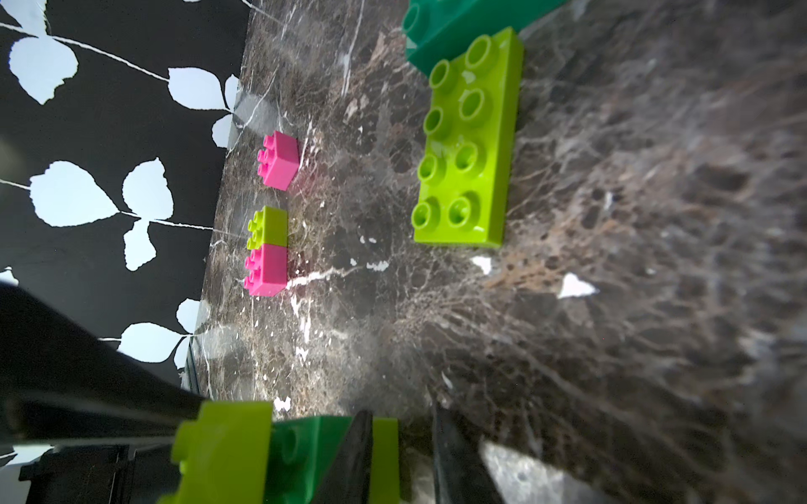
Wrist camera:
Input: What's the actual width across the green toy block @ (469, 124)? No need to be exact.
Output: 3 centimetres
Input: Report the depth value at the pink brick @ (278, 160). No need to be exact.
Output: 23 centimetres
